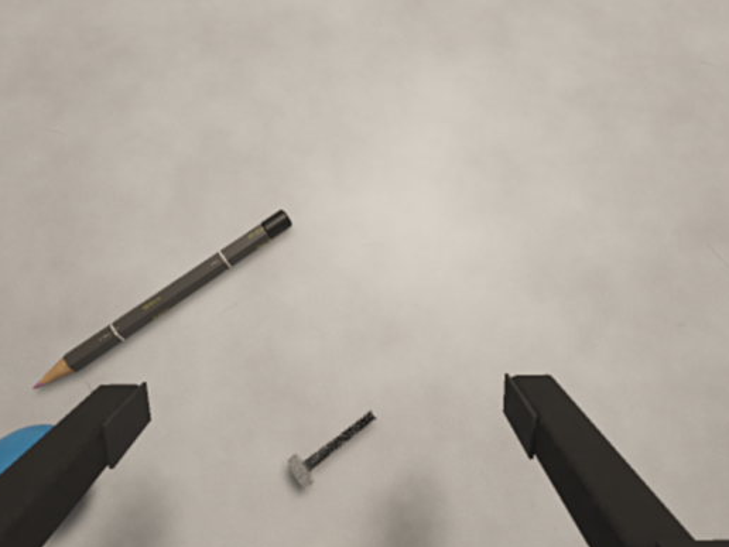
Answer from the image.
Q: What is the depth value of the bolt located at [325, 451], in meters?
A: 0.208 m.
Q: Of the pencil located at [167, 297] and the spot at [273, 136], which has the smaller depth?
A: The pencil located at [167, 297].
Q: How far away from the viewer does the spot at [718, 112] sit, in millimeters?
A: 273 mm.
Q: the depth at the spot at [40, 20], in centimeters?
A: 26.1 cm.
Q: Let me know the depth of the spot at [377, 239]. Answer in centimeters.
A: 24.2 cm.
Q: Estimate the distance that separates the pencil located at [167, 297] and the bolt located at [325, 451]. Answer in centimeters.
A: 10.0 cm.
